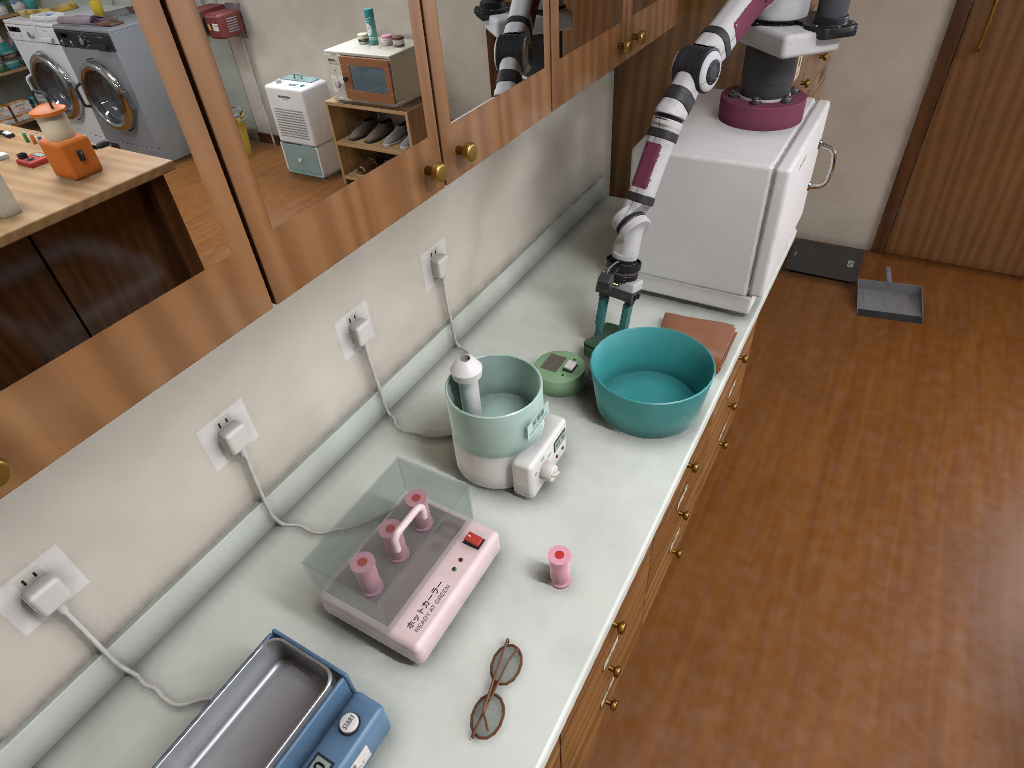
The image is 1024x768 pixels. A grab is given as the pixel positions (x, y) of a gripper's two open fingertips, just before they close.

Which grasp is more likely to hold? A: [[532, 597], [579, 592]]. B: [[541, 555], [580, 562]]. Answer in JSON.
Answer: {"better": "B", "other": "misses"}

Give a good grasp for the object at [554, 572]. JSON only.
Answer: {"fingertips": [[542, 567], [577, 567]]}

